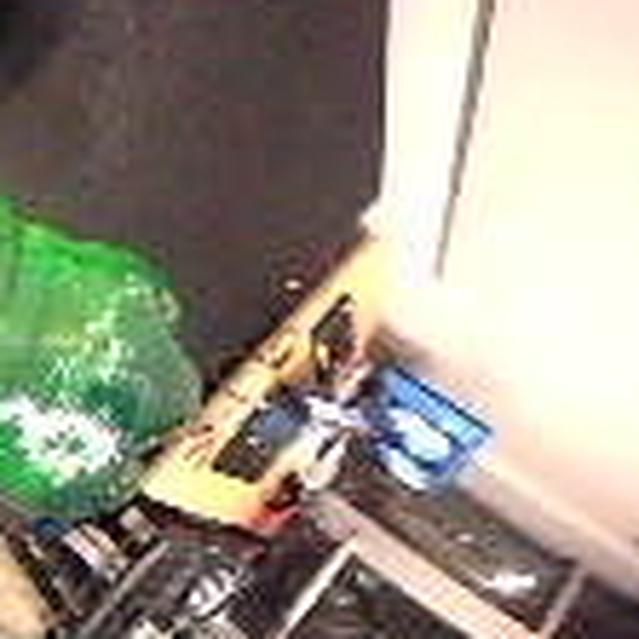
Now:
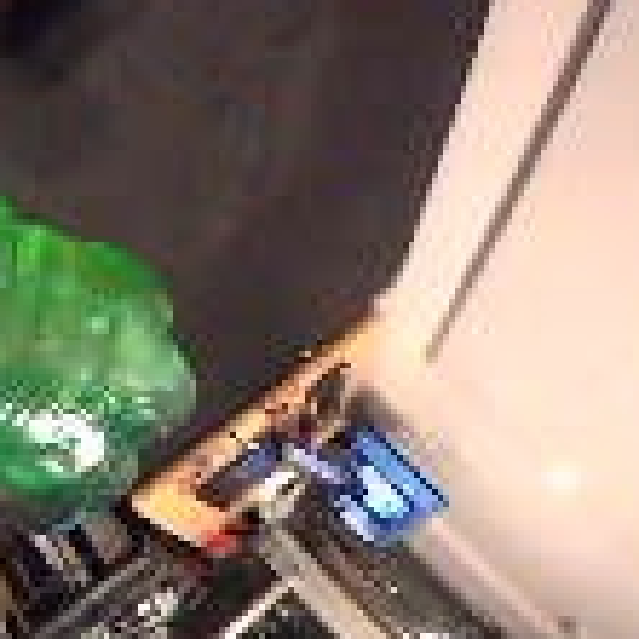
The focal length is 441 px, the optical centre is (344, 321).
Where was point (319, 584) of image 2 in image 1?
[383, 544]
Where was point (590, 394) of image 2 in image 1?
[617, 270]
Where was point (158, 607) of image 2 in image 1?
[210, 594]
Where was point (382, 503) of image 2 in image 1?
[423, 445]
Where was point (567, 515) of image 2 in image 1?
[619, 421]
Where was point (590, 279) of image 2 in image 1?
[586, 128]
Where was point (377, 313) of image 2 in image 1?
[367, 235]
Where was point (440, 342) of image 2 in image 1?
[442, 255]
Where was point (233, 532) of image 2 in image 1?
[277, 504]
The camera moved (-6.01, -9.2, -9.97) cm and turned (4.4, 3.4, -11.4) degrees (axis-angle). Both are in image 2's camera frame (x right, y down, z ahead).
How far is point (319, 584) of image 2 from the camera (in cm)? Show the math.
Match in image 1: (383, 544)
Lens distortion: too large to triangulate
Depth by eye ≈ 230.7 cm
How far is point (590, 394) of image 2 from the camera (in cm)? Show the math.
Match in image 1: (617, 270)
Lens distortion: too large to triangulate
Depth by eye ≈ 84.0 cm
